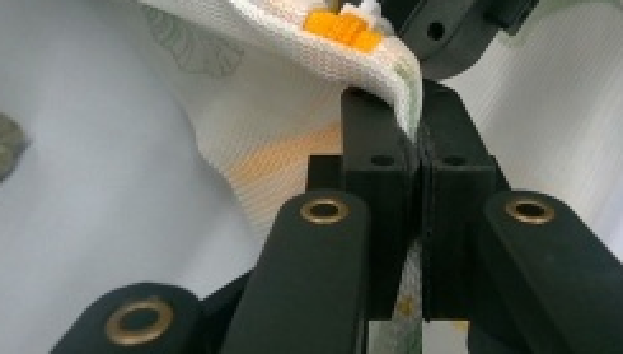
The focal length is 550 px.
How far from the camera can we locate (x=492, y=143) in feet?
0.494

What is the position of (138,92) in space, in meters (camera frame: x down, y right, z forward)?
(-0.024, -0.049, 0.163)

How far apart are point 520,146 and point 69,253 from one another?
121mm

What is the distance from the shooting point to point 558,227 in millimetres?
65

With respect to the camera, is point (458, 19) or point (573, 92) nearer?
point (458, 19)

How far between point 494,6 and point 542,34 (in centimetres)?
8.4

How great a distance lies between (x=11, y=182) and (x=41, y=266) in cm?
2.6

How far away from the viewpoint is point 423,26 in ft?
0.300

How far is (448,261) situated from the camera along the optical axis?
3.08 inches

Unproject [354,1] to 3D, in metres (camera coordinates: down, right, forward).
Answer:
(-0.031, 0.008, 0.095)

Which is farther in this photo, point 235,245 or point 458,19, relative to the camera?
point 235,245

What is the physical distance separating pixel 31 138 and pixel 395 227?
12.0 centimetres

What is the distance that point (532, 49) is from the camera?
0.541ft

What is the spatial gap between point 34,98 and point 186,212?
60 mm

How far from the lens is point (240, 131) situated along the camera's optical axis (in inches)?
5.68

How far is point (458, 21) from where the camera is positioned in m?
0.089

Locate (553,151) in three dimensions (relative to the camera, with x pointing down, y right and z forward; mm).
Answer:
(-7, 67, 148)

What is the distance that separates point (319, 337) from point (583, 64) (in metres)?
0.144

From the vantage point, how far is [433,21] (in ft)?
0.301

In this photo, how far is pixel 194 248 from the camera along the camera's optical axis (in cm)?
14.2
